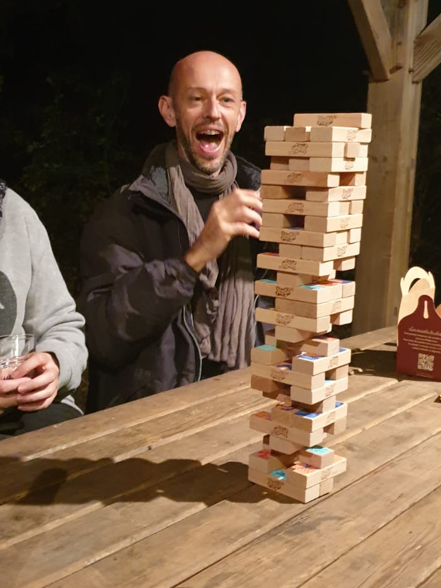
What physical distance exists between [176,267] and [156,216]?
0.31 meters

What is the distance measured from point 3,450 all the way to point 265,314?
1.73ft

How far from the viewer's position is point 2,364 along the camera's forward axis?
152 cm

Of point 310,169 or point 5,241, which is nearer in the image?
point 310,169

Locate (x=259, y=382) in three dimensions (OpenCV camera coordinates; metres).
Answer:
(0.06, 0.15, 1.23)

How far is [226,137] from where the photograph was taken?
2.33m

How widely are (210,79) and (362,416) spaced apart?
3.90ft

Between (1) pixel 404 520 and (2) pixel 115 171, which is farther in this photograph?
(2) pixel 115 171

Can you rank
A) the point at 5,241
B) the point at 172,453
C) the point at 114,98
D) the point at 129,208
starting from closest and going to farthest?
1. the point at 172,453
2. the point at 5,241
3. the point at 129,208
4. the point at 114,98

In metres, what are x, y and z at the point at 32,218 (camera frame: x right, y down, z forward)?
(-0.51, -0.20, 1.94)

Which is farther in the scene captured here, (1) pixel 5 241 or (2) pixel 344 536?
(1) pixel 5 241

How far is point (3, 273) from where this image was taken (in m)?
1.80

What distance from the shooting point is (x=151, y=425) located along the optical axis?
1471 millimetres

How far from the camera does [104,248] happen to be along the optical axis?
218cm

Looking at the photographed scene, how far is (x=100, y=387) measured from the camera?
2.24 metres

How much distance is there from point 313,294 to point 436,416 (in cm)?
64

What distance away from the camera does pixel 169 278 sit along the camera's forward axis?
78.5 inches

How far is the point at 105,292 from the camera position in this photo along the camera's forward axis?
2108mm

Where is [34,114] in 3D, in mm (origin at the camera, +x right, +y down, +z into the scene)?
(-1121, -1084, 4313)

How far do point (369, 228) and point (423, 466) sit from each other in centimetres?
213

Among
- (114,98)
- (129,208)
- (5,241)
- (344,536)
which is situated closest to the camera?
(344,536)

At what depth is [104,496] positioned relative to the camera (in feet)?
3.80

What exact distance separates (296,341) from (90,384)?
1238 millimetres
